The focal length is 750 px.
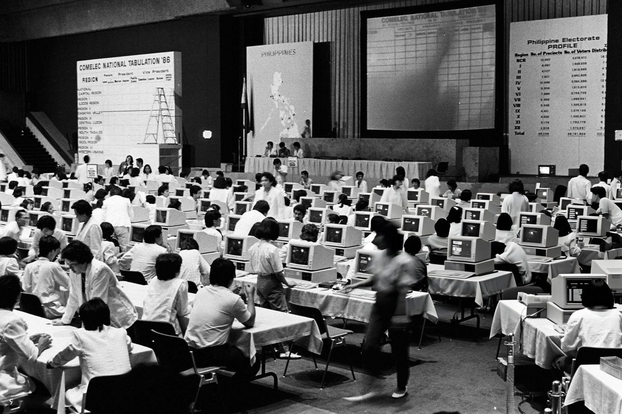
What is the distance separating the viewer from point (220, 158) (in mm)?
23516

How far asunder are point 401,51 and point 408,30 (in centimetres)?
61

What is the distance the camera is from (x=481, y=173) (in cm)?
1883

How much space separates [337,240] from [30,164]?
67.2 ft

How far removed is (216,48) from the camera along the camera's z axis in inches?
922

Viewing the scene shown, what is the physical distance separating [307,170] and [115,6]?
9.61 meters

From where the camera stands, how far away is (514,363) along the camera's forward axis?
19.9ft

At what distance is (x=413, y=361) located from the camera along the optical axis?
7102mm

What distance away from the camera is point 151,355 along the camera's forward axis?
16.9 feet

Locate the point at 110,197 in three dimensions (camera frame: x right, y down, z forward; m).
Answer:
(-3.09, -0.15, 11.62)

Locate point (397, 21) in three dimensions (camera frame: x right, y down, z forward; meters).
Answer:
(2.42, -5.22, 21.16)

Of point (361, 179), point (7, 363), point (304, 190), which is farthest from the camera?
point (361, 179)

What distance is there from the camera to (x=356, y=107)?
23.0m

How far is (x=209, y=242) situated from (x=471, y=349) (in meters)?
3.30

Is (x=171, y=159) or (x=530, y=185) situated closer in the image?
(x=530, y=185)

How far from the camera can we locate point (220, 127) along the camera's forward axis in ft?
77.2

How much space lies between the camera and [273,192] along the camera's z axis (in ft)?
39.4

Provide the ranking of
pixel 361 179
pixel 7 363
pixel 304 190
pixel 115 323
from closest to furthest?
1. pixel 7 363
2. pixel 115 323
3. pixel 304 190
4. pixel 361 179

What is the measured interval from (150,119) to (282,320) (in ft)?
64.9

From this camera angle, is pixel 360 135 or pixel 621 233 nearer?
pixel 621 233

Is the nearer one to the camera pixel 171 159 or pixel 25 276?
pixel 25 276

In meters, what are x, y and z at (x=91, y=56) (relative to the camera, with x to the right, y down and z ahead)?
(-8.06, -5.54, 27.67)

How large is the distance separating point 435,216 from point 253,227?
3.80m
